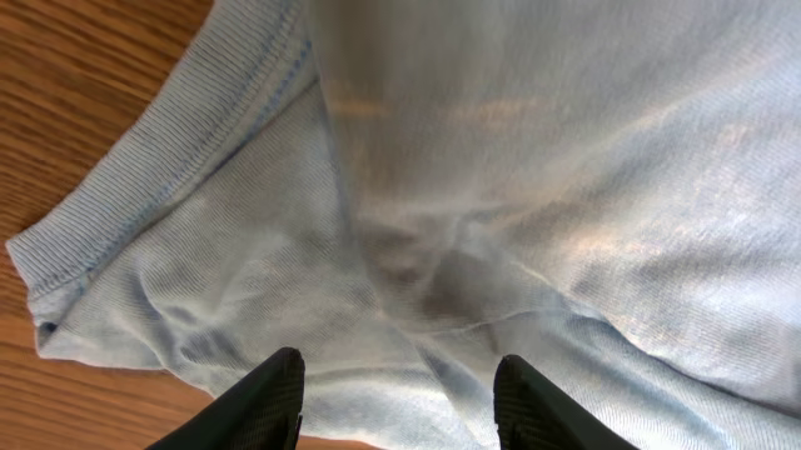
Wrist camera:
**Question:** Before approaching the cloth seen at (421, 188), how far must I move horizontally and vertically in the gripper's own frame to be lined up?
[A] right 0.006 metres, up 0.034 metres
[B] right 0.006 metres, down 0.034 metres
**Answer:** A

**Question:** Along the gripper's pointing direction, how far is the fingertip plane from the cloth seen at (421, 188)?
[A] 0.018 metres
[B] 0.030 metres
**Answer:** B

